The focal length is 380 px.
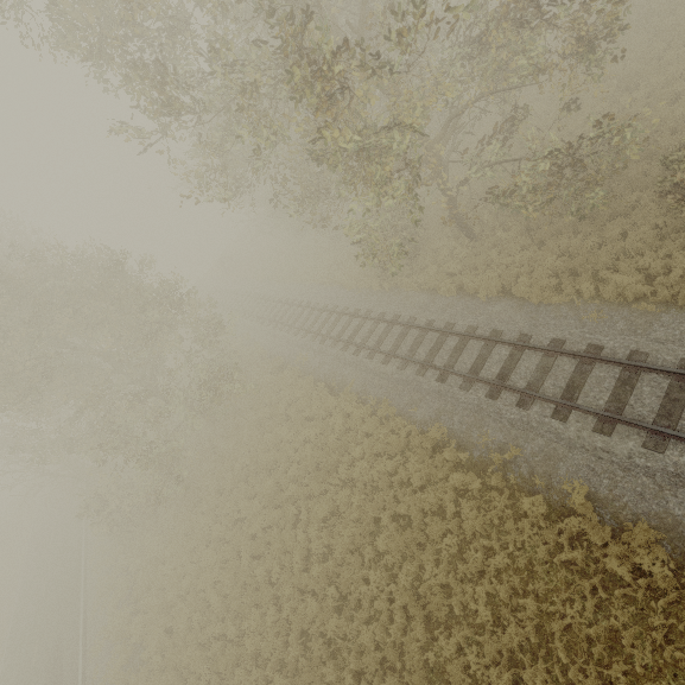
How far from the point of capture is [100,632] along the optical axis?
61.7 feet

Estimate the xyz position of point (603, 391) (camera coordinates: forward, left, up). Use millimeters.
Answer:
(9872, -6823, -1272)

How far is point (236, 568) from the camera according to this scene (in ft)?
50.4

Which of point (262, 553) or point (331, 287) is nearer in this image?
point (262, 553)

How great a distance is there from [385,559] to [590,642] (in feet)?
17.3

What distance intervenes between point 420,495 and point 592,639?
518 centimetres

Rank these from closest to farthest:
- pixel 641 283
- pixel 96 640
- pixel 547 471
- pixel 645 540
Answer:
pixel 645 540 < pixel 547 471 < pixel 641 283 < pixel 96 640

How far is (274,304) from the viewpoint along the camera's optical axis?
90.5 feet

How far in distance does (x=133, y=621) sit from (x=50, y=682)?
6.43m

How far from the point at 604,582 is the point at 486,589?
104 inches

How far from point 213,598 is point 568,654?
12474 millimetres

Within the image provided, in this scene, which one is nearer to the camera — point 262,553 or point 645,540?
point 645,540

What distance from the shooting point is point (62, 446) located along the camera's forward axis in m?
19.9

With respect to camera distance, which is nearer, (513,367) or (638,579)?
(638,579)

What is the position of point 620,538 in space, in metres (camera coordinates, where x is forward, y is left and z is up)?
(8.35, -6.18, -4.35)

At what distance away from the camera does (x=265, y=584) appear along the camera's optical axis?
13889 mm

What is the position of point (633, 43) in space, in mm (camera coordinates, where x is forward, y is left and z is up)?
(18497, -14060, 14455)

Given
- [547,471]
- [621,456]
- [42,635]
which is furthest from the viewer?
[42,635]

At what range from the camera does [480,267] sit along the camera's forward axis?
649 inches

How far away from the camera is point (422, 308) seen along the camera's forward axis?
1691 centimetres

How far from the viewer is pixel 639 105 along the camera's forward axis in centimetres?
1563

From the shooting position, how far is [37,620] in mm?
23383

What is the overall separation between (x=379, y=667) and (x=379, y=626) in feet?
2.93
